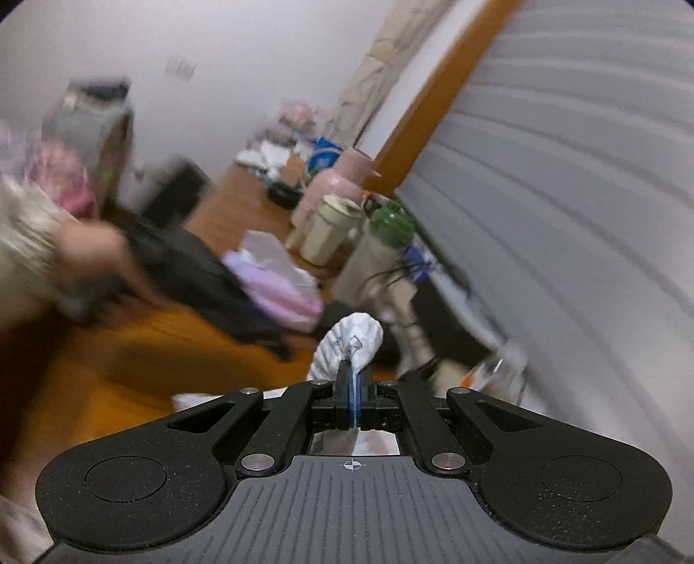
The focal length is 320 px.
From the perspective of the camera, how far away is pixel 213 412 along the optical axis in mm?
74

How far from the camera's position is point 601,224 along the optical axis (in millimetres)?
340

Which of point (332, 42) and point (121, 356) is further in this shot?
point (332, 42)

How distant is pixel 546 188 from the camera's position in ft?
1.432

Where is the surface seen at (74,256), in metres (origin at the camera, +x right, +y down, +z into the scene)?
(-0.187, -0.021, 0.158)

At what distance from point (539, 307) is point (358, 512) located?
444 mm

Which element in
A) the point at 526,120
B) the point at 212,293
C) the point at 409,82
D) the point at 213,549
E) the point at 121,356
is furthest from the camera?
the point at 409,82

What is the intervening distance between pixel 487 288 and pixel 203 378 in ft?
1.404

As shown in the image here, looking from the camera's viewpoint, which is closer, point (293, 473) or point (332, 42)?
point (293, 473)

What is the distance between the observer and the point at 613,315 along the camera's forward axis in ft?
0.982

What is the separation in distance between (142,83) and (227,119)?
0.564 meters

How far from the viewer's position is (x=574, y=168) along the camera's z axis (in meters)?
0.392

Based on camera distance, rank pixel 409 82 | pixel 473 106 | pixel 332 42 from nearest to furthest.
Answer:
1. pixel 473 106
2. pixel 409 82
3. pixel 332 42

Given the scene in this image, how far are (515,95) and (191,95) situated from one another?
60.56 inches

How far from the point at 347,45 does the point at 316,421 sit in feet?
5.870

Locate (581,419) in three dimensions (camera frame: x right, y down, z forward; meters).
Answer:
(0.272, 0.157, 0.291)

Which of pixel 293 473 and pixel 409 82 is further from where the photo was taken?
pixel 409 82

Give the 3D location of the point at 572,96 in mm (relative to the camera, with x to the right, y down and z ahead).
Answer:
(394, -341, 405)

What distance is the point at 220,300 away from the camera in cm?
18.7

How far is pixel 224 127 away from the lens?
4.797ft

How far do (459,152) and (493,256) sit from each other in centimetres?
29.5

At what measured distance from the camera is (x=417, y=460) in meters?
0.058

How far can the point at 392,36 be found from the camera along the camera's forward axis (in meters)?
1.033
